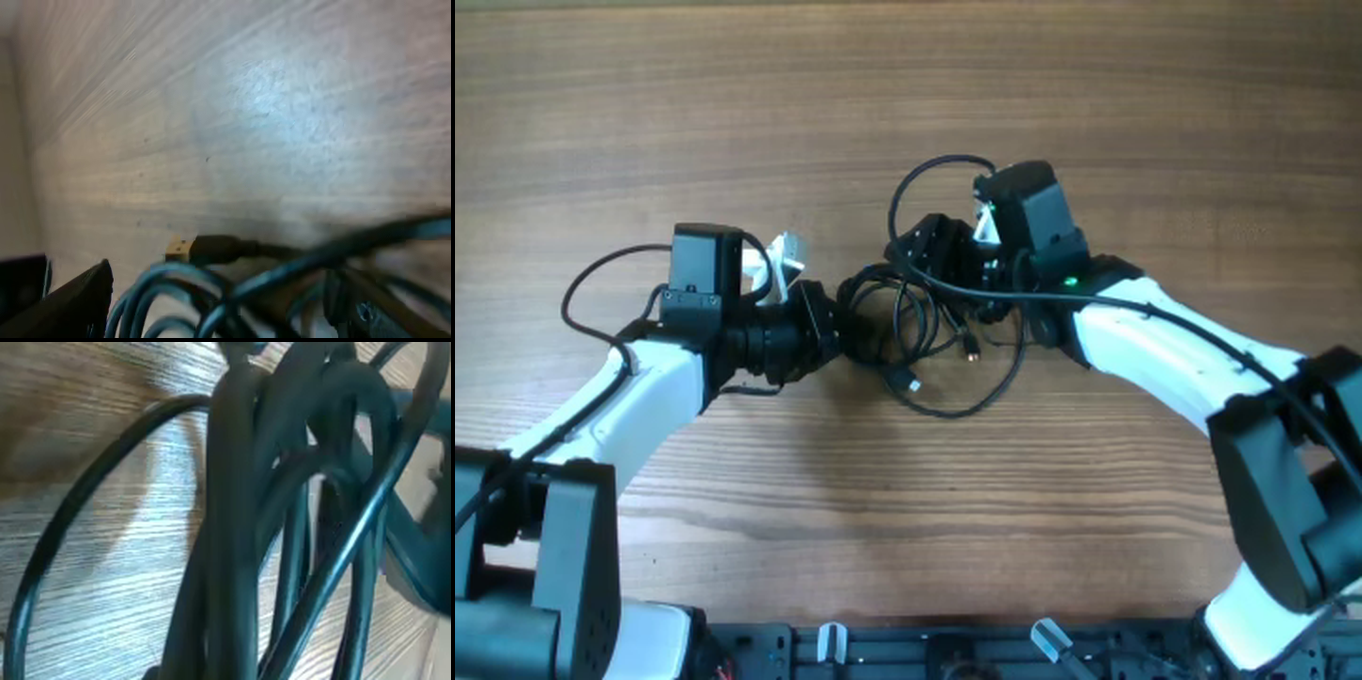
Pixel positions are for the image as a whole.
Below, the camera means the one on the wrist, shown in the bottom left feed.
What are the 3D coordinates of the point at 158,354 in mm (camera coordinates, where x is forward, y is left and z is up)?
(171, 21, 50)

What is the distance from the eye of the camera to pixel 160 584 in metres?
0.206

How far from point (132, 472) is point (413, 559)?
0.090 meters

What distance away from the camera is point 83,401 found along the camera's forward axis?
0.150 metres

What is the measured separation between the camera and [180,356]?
180 millimetres

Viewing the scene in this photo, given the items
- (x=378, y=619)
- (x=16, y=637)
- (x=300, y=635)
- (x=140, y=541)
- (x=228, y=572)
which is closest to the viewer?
(x=228, y=572)

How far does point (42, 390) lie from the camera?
0.138m

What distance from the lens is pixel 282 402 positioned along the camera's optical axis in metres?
0.087

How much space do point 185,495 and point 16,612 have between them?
0.079 metres

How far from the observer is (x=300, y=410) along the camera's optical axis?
9.1cm

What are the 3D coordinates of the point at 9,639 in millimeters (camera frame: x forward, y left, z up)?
(146, 60, -35)

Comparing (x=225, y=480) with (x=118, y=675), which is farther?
(x=118, y=675)

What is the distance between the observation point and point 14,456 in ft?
0.445

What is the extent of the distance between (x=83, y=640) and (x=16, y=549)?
4.8 centimetres

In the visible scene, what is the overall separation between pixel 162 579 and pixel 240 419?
0.436 ft

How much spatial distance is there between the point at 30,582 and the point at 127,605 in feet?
0.163

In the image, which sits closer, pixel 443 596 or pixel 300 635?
pixel 300 635

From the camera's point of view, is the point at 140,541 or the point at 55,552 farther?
the point at 140,541

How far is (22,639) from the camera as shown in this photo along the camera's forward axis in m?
0.149

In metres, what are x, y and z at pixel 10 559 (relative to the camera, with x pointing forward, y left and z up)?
(0.144, 0.058, -0.013)

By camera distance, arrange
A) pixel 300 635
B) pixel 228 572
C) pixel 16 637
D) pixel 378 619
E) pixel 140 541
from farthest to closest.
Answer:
pixel 378 619 → pixel 140 541 → pixel 16 637 → pixel 300 635 → pixel 228 572

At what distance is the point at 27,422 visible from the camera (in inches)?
5.36

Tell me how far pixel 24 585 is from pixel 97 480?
36 mm
